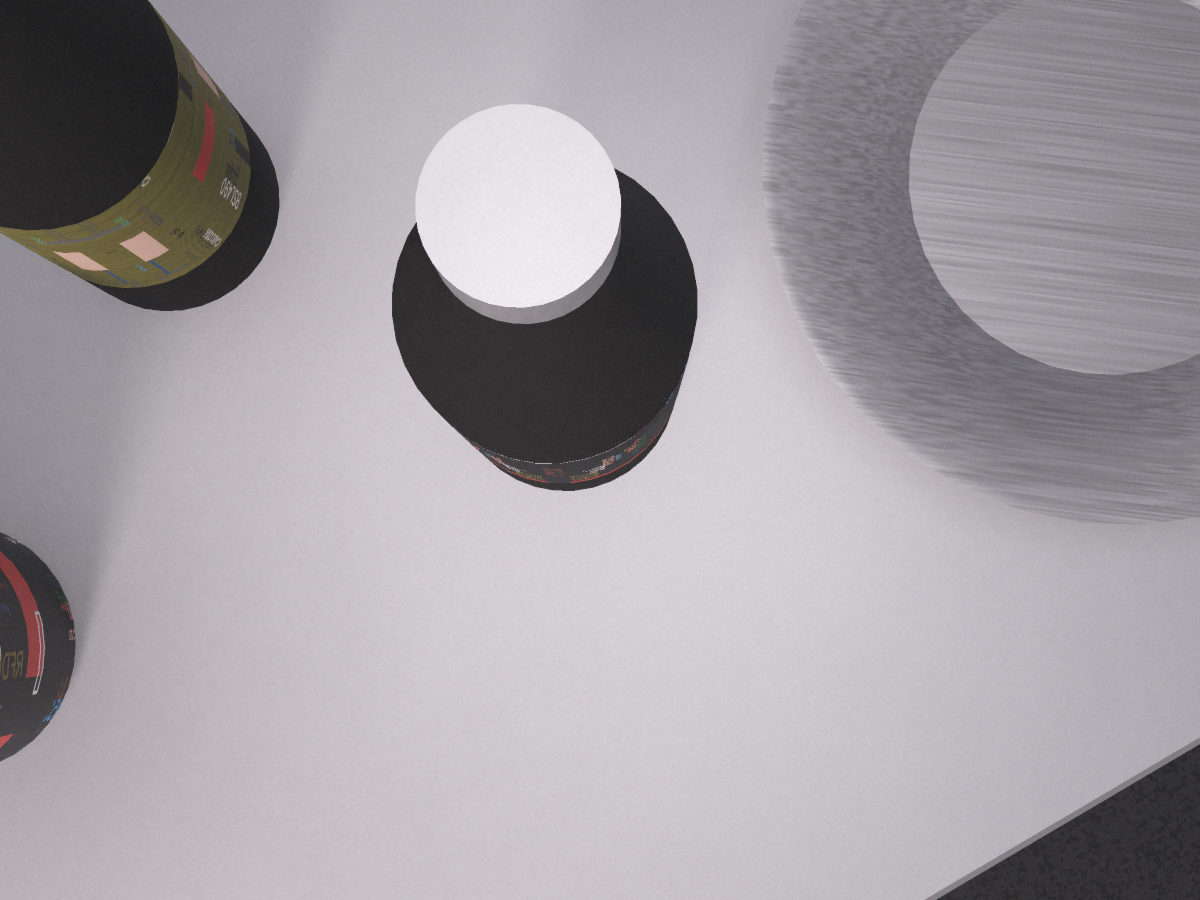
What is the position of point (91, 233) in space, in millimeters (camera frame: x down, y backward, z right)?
(-47, -398, -109)

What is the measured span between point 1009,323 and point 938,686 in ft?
0.324

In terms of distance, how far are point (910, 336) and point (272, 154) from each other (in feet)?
0.589

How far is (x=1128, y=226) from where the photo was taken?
49.7 centimetres

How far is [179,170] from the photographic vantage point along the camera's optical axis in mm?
404

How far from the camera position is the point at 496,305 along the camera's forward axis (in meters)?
0.268

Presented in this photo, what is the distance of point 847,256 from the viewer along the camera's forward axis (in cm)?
48.9

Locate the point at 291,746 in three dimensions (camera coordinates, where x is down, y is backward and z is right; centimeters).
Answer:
(7.9, -49.3, -8.2)

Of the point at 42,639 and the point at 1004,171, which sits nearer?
the point at 42,639

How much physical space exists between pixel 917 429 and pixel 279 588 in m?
0.175

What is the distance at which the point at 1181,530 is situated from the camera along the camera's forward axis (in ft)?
1.622

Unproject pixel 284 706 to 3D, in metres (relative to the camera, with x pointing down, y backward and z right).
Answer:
(0.069, -0.494, -0.084)

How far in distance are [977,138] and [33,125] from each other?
0.851 feet

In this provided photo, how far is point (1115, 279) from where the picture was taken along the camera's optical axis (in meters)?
0.496

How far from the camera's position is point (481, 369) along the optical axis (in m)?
0.331

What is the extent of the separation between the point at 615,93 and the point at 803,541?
0.132 metres

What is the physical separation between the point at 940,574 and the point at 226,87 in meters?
0.235

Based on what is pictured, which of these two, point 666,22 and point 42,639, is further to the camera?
point 666,22

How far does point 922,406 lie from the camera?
484 mm

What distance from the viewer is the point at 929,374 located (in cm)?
48.7
